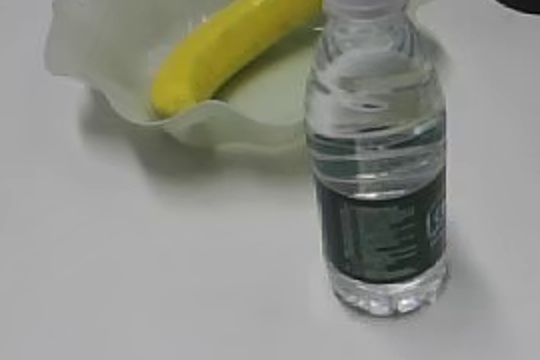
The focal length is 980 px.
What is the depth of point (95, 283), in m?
0.480
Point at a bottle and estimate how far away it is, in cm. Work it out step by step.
Position in the image: (375, 99)
Opposite edges: (306, 127), (444, 126)
Size in pixels = √((444 - 306)² + (127 - 126)²) = 138 px
True size ≈ 5.5 cm
Distance = focal length · true size / size in pixels = 980 · 5.5 / 138 = 39.1 cm
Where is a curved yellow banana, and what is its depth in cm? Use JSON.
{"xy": [277, 5], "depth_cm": 55.9}
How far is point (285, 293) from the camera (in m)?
0.470
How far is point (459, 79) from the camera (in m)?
0.580
